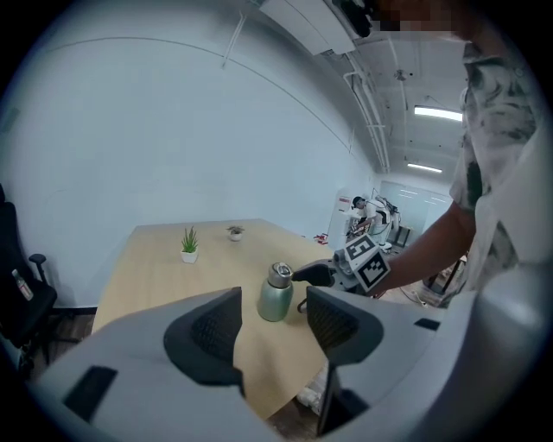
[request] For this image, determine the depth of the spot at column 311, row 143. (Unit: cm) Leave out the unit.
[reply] 157.6
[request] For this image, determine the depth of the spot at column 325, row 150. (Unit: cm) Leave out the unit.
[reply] 183.4
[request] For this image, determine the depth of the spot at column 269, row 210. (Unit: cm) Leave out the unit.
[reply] 138.3
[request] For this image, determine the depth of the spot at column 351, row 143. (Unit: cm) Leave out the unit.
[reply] 245.9
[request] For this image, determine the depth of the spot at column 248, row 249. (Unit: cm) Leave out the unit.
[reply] 61.9
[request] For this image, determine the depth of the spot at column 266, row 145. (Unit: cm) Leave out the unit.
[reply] 114.9
